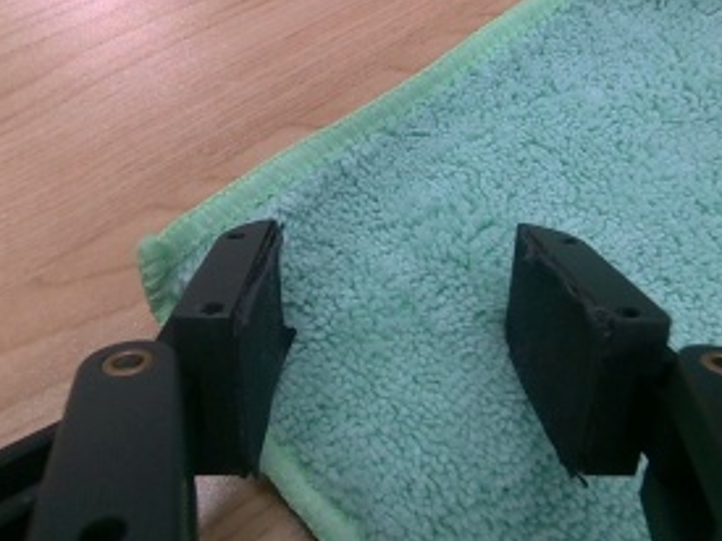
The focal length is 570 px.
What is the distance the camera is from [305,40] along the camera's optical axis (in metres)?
0.144

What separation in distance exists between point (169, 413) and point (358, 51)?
109 mm

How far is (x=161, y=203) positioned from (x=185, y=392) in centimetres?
6.2

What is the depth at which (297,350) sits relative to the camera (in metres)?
0.095

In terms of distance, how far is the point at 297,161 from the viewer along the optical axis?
0.366 feet

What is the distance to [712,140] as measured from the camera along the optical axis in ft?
0.415

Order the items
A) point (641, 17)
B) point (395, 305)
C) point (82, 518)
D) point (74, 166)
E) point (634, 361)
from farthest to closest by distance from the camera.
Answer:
point (641, 17) → point (74, 166) → point (395, 305) → point (634, 361) → point (82, 518)

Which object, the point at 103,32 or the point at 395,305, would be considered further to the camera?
the point at 103,32

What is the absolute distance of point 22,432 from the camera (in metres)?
0.099

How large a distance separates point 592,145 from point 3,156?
12.7 centimetres

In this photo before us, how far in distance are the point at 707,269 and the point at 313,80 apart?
9.4 cm

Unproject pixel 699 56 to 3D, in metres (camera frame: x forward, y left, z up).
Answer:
(0.143, -0.085, 0.054)

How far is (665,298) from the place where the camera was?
103mm

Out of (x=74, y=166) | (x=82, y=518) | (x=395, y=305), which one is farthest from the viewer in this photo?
(x=74, y=166)

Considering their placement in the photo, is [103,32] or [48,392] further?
[103,32]

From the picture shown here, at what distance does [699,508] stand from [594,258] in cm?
3.6

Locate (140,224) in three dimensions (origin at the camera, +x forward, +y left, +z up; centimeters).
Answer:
(11.8, 4.6, 1.0)

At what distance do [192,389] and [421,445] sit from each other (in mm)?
37

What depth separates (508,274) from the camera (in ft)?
0.339

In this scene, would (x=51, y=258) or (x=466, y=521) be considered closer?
(x=466, y=521)

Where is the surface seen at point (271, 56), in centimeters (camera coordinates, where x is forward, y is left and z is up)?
(14.1, 2.2, 5.3)

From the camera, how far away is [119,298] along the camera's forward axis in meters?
0.111

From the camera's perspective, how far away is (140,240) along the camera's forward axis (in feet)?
0.378
